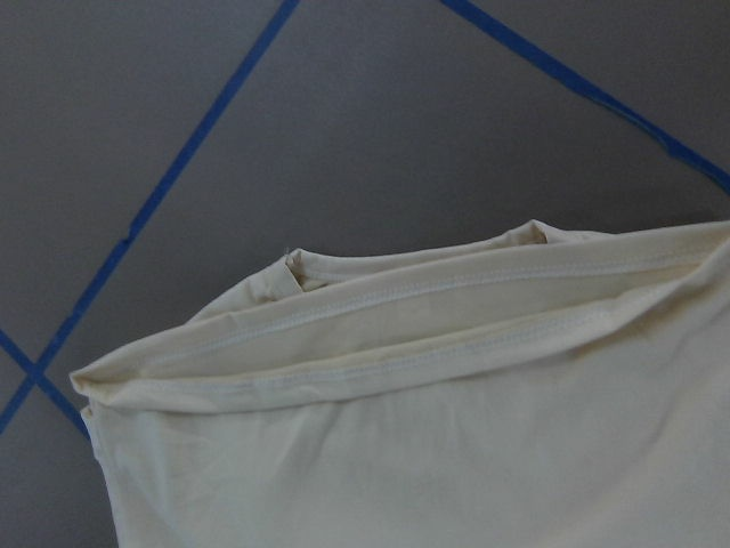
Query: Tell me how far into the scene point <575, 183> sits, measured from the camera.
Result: 0.31 m
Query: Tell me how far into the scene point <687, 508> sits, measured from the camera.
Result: 0.29 m
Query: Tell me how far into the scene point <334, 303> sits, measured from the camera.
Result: 0.34 m
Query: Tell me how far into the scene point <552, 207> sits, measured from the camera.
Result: 0.32 m
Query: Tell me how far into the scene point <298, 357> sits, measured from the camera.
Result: 0.35 m
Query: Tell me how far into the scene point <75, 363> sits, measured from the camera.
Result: 0.39 m
